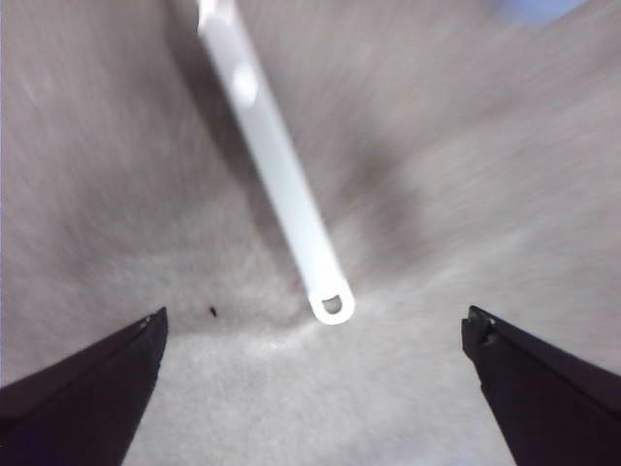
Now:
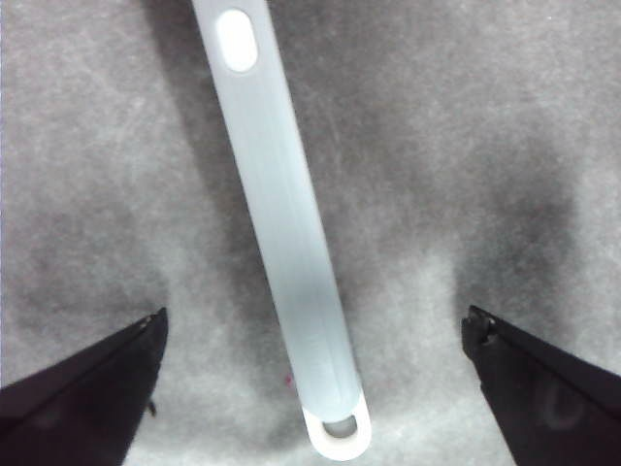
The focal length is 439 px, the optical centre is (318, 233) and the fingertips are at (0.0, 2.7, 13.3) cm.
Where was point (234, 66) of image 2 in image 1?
[245, 105]
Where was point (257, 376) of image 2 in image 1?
[278, 282]
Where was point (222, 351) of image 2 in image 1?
[254, 270]
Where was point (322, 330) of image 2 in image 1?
[315, 242]
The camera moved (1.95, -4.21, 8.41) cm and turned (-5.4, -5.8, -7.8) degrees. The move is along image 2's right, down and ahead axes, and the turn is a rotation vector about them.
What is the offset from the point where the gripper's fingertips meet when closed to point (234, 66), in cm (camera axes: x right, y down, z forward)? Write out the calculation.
Same point in image 1: (245, 105)
Lens distortion: small
With the camera's turn undone = (245, 105) rotated by (5.4, 5.8, 7.8) degrees = (310, 54)
Parallax in x = 310 - 234 = 76 px
Pixels from centre = 310 - 318 = -8 px
Depth = (focal length * move right - pixels from centre * move ahead) / parallax = (439 * 1.95 - (-8) * 8.41) / 76 = (856.05 - (-67.28)) / 76 = 923.33 / 76 = 12.1 cm
Right of the camera = (x - centre x) * depth / focal length = (234 - 318) * 12.1 / 439 = -2.3 cm
Down from the camera = (y - centre y) * depth / focal length = (66 - 233) * 12.1 / 439 = -4.6 cm
From the fingertips = (right, down, depth) - fingertips = (-2.3, -4.6, 12.1) - (0.0, 2.7, 13.3) = (-2.3, -7.3, -1.2) cm
Is that point where the fingertips would close? no
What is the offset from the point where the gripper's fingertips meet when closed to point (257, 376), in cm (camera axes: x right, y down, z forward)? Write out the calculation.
Same point in image 1: (278, 282)
Lens distortion: small
With the camera's turn undone = (278, 282) rotated by (5.4, 5.8, 7.8) degrees = (319, 238)
Parallax in y = 238 - 376 = -138 px
Pixels from centre = 238 - 233 = 5 px
Depth = (focal length * move down - pixels from centre * move ahead) / parallax = (439 * (-4.21) - 5 * 8.41) / (-138) = (-1848.19 - 42.05) / (-138) = -1890.24 / (-138) = 13.7 cm
Right of the camera = (x - centre x) * depth / focal length = (257 - 318) * 13.7 / 439 = -1.9 cm
Down from the camera = (y - centre y) * depth / focal length = (376 - 233) * 13.7 / 439 = 4.5 cm
From the fingertips = (right, down, depth) - fingertips = (-1.9, 4.5, 13.7) - (0.0, 2.7, 13.3) = (-1.9, 1.8, 0.4) cm
Is that point where the fingertips would close? maybe
